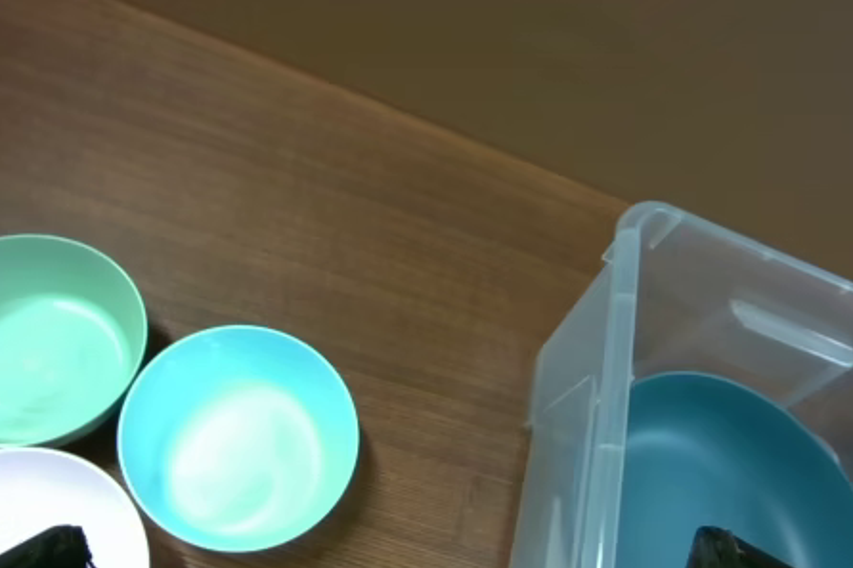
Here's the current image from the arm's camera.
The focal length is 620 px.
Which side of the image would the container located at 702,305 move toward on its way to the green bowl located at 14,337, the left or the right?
left
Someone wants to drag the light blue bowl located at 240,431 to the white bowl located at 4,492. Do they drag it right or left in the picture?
left
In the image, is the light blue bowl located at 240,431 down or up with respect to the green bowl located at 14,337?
down
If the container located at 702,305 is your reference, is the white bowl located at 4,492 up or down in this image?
down
